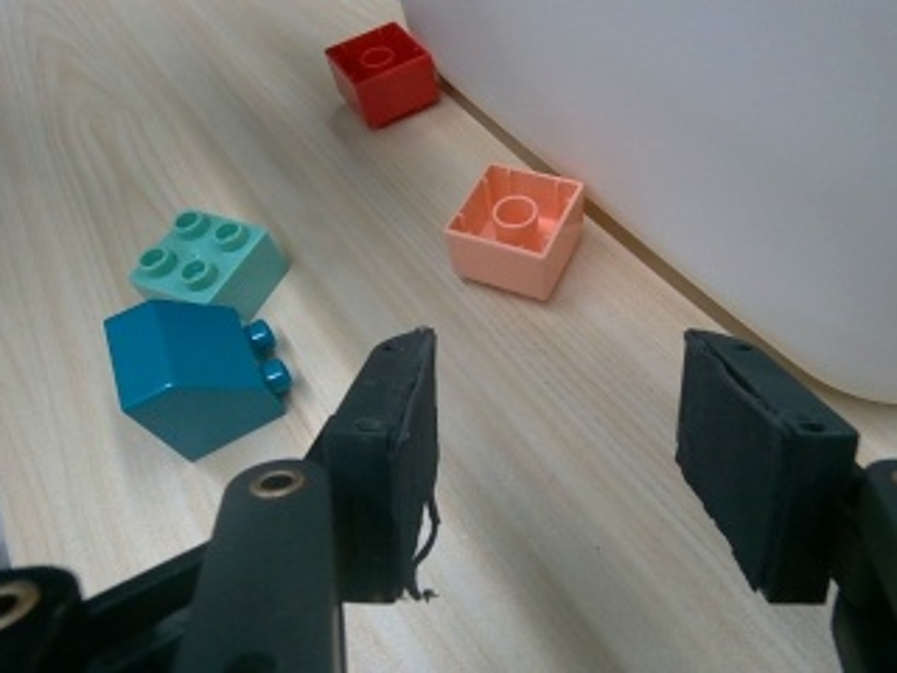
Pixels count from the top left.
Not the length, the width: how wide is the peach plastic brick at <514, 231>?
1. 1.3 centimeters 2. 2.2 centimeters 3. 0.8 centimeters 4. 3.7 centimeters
4
